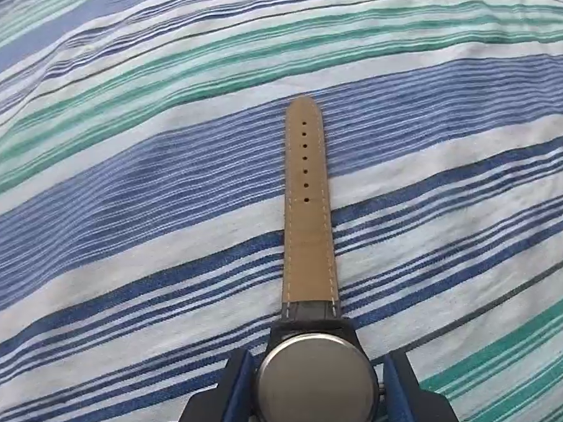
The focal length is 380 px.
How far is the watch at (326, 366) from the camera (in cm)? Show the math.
Physical size ~ 3.2 cm
Endpoints: (262, 360), (373, 371)
Size in pixels = sqrt((373 - 262)**2 + (371 - 360)**2) = 112 px
Distance from the camera = focal length * physical size / size in pixels = 380 * 3.2 / 112 = 10.9 cm
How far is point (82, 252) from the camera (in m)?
0.135
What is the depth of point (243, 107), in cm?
16.7
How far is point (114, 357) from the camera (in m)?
0.122
